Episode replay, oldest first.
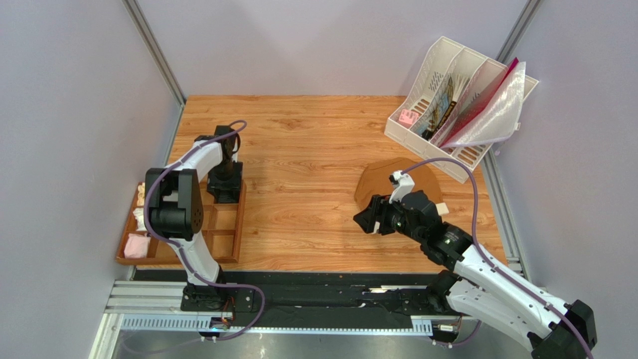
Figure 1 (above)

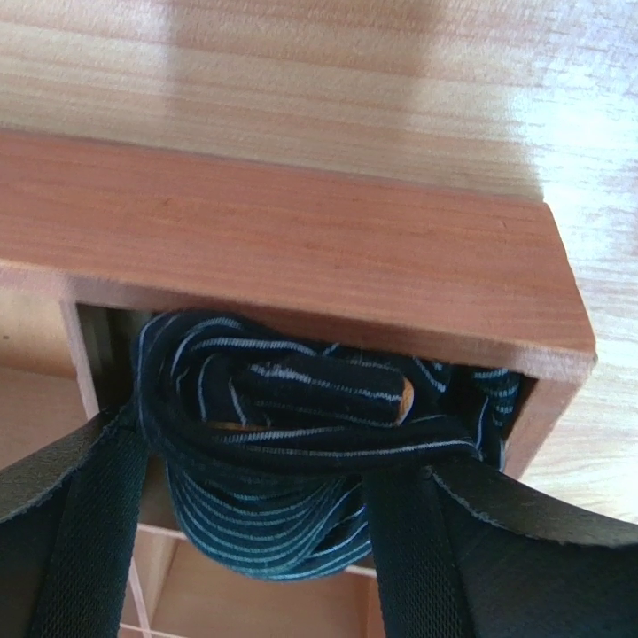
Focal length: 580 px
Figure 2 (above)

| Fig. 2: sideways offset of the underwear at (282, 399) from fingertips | 0.5 centimetres right |
